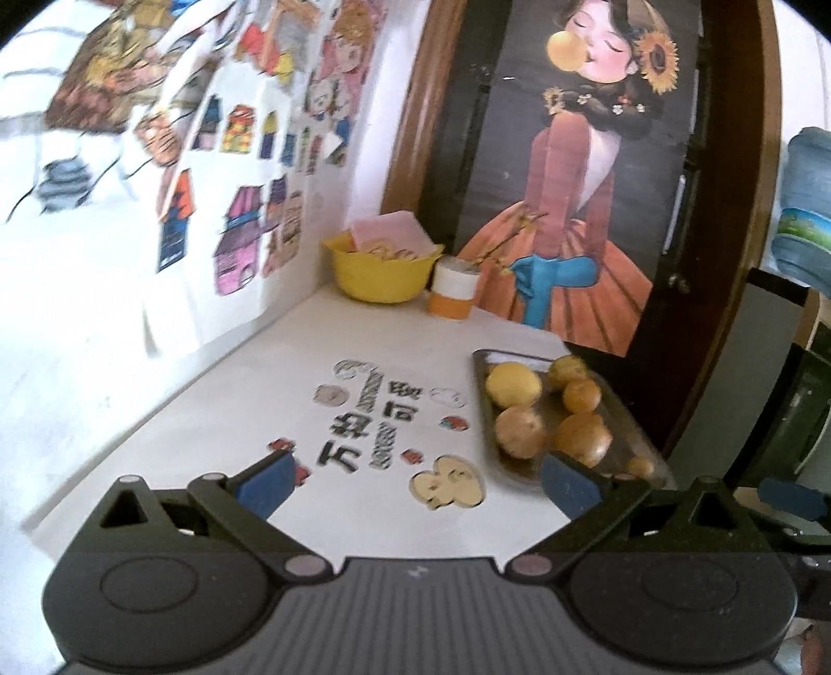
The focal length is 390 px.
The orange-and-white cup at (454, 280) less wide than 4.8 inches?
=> yes
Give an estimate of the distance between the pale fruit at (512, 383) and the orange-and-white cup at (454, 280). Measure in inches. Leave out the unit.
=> 11.8
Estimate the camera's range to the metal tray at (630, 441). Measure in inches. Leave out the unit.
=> 15.9
